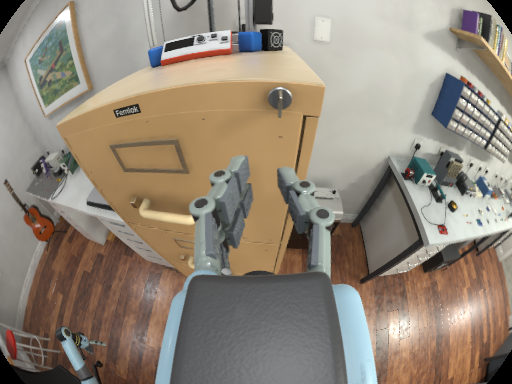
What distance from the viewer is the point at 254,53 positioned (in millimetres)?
324

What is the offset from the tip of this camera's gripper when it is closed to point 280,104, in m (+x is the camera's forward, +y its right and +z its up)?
(-0.007, 0.014, 0.066)

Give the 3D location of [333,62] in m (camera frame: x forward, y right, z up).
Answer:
(0.628, 0.355, 0.593)

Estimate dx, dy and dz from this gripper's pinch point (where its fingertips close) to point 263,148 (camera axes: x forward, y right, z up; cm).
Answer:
(6.1, 0.2, 4.3)

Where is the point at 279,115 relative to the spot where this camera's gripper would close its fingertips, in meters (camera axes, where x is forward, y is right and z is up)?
(0.001, 0.014, 0.059)

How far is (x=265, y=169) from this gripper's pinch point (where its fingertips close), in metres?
0.09

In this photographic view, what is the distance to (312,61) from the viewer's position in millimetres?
645

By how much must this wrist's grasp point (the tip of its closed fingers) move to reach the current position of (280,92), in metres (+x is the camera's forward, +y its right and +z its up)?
(-0.003, 0.015, 0.081)

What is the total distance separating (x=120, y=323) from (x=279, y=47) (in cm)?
196.5

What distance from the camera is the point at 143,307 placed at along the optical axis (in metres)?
1.04

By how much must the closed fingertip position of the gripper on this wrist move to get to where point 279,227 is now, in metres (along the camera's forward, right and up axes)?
(0.193, 0.038, -0.075)

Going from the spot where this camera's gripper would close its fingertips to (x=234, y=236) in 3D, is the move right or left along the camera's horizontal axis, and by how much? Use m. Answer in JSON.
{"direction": "left", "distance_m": 0.021}

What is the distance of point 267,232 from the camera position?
0.36 m

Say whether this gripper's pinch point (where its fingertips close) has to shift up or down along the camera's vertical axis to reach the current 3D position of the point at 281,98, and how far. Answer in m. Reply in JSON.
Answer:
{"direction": "up", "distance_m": 0.070}

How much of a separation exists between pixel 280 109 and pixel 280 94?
14 millimetres

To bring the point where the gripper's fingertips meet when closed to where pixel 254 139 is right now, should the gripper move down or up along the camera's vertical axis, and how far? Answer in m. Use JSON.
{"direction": "up", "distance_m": 0.052}

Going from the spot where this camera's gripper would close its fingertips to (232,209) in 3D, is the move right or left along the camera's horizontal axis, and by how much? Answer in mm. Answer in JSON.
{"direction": "left", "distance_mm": 21}

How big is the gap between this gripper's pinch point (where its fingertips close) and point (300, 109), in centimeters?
8.7

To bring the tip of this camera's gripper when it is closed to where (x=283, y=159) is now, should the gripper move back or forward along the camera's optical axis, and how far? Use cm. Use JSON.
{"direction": "forward", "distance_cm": 7.0}
